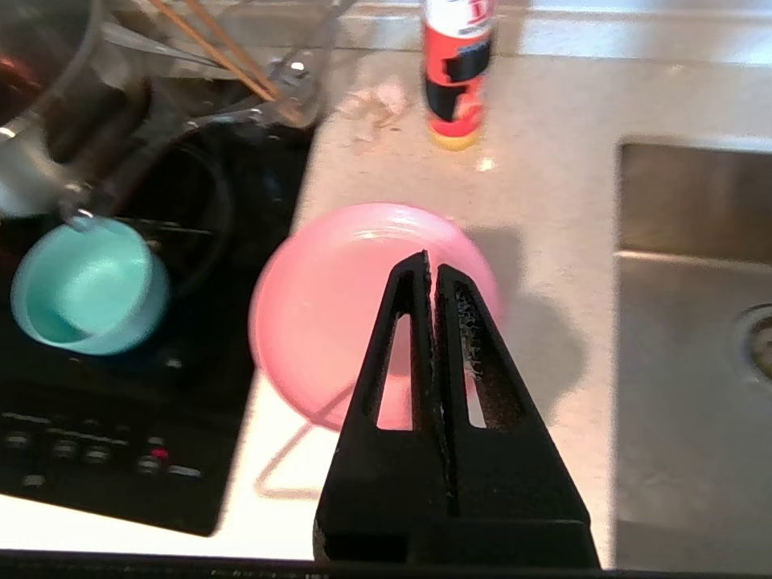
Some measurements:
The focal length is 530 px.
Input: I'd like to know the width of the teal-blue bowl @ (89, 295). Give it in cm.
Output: About 12.2 cm.
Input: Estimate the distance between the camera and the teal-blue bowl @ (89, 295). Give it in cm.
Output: About 46.6 cm.
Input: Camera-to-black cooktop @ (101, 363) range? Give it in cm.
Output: About 45.8 cm.
